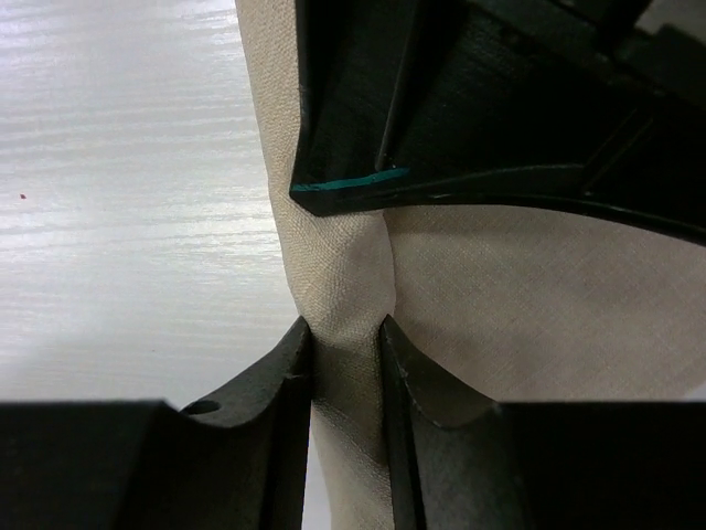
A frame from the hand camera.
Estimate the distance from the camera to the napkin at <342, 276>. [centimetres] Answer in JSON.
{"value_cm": 12.4}
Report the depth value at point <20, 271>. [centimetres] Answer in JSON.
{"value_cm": 17.6}
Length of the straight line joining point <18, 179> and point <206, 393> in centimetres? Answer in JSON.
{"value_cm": 11.2}
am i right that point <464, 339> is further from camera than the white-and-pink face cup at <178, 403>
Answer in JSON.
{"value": null}
